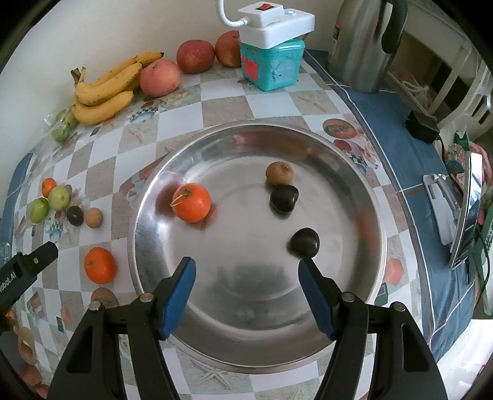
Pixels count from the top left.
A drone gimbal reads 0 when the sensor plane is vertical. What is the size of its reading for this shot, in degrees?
67 degrees

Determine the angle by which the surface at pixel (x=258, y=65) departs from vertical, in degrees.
2 degrees

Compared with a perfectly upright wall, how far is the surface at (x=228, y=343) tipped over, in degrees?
33 degrees

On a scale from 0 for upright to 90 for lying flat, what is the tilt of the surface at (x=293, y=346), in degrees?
27 degrees

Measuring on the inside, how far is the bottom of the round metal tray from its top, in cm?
3cm

